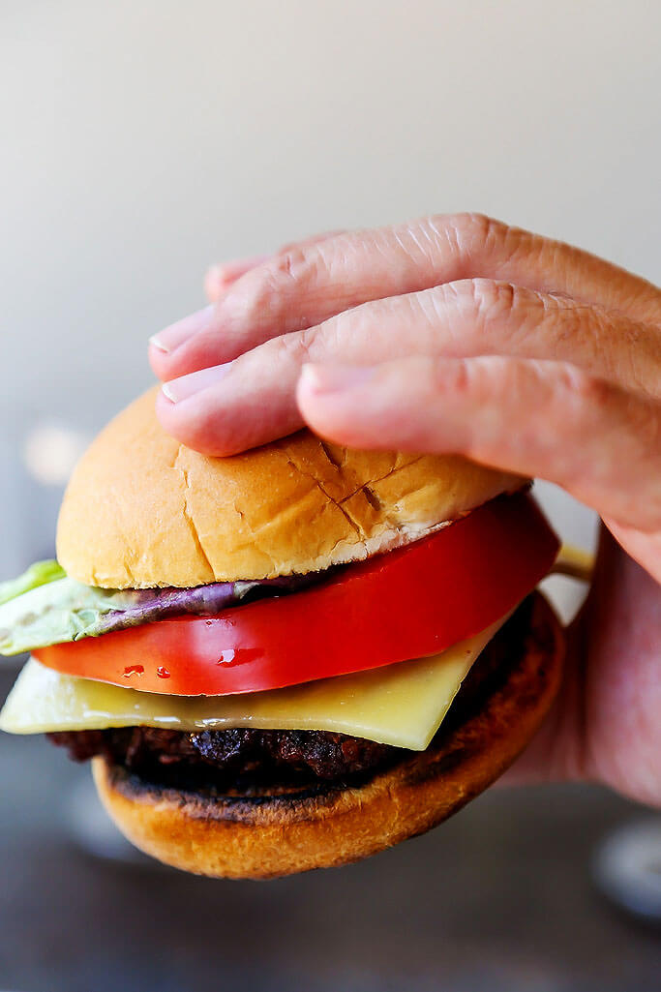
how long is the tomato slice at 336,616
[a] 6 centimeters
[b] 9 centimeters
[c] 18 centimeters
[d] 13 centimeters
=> b
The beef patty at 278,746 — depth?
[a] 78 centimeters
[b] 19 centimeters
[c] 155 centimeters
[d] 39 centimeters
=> b
